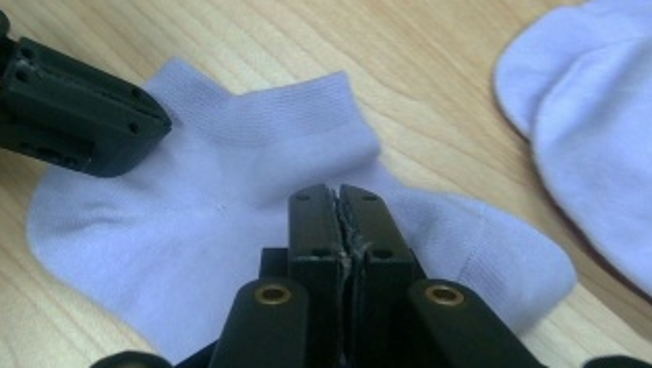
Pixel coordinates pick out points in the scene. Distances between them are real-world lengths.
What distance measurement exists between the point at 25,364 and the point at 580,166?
0.520 feet

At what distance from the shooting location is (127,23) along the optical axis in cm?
15.3

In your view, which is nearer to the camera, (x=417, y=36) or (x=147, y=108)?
(x=147, y=108)

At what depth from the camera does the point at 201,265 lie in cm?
11.9

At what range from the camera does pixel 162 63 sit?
148 mm

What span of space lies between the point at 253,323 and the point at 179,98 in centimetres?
9.0

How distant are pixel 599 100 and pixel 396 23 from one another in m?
0.067

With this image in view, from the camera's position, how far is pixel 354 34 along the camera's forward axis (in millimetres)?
158

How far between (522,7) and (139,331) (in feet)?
0.543

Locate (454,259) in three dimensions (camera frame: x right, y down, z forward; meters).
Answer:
(0.026, 0.016, 0.094)

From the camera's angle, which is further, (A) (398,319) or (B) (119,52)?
(B) (119,52)

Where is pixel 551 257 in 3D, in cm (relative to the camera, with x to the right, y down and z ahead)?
(4.7, 1.6, 9.8)

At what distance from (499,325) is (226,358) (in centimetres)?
3.7

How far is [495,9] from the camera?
0.549ft

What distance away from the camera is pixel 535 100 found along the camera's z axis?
14.8cm

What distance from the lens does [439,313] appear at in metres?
0.065

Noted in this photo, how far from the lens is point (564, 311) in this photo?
127mm

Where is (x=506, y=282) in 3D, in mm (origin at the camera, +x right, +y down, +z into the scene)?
(36, 20, 93)

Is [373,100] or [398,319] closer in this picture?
[398,319]

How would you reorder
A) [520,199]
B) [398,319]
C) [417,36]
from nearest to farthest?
1. [398,319]
2. [520,199]
3. [417,36]

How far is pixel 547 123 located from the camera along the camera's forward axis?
0.139 m

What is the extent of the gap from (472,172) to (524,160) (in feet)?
0.056

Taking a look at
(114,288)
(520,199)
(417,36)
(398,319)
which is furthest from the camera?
(417,36)
